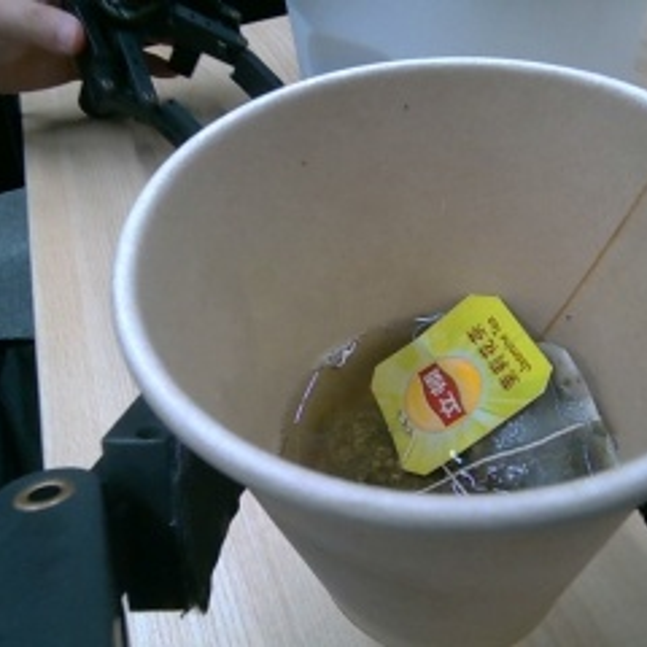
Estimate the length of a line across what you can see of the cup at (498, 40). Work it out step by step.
Real span ≈ 17.9 cm
Edges: (295, 40), (637, 40)
Span in pixels = 637 - 295 = 342 px
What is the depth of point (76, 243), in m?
0.312
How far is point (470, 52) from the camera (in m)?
0.248
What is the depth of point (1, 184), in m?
1.353
